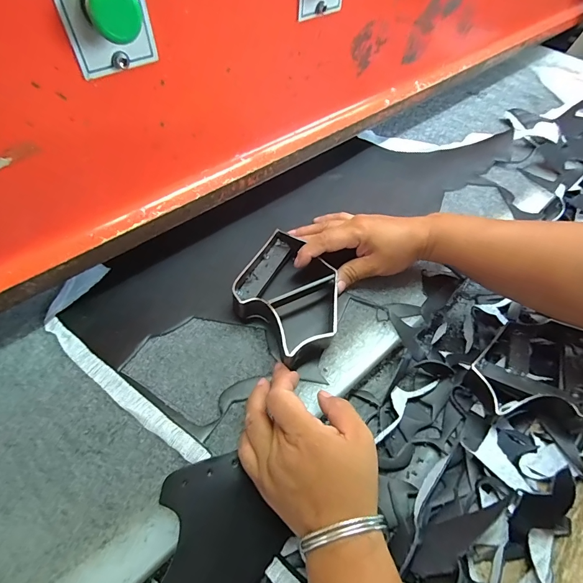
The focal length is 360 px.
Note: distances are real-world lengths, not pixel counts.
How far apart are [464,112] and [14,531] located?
82.6cm

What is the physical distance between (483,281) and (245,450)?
0.290 m

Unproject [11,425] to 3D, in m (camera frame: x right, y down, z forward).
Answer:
(-0.237, 0.113, 0.302)

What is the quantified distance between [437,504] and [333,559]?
0.121 metres

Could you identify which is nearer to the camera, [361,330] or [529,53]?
[361,330]

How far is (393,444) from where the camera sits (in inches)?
13.58

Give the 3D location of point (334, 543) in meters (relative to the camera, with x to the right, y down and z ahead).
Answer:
(0.029, 0.170, 0.240)

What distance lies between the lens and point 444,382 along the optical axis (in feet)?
1.264

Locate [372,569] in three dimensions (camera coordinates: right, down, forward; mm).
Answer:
(52, 177, 227)

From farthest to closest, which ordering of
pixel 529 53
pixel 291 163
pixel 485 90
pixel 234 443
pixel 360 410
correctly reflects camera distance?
1. pixel 529 53
2. pixel 485 90
3. pixel 291 163
4. pixel 360 410
5. pixel 234 443

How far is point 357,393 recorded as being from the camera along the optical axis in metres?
0.374

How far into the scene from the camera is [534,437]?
1.101 ft

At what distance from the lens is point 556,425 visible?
34.1 centimetres

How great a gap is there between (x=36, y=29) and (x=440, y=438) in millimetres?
453

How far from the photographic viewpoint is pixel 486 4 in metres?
0.609

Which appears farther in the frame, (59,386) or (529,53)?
(529,53)

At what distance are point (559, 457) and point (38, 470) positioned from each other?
44.9cm

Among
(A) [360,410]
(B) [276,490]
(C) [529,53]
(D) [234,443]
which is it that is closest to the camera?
(B) [276,490]

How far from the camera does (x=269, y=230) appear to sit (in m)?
0.458

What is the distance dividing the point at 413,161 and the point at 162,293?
42.7cm

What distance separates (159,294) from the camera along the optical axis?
0.386 meters

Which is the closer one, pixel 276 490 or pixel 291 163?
pixel 276 490

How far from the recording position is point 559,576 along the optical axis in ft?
0.844
